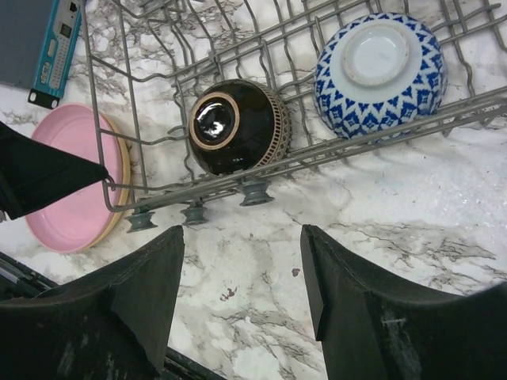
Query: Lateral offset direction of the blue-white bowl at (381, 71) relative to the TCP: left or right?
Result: Right.
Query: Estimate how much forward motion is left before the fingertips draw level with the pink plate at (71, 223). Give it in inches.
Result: 6.5 in.
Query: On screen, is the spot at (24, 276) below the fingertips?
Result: Yes.
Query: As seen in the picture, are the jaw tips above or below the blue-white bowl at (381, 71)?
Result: Below.
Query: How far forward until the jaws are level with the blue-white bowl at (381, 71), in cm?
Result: 14.1 cm.
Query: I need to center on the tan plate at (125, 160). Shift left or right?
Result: Left.
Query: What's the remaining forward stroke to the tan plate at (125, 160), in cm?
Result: 19.9 cm.
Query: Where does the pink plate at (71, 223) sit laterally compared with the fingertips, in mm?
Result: Left: 252 mm.
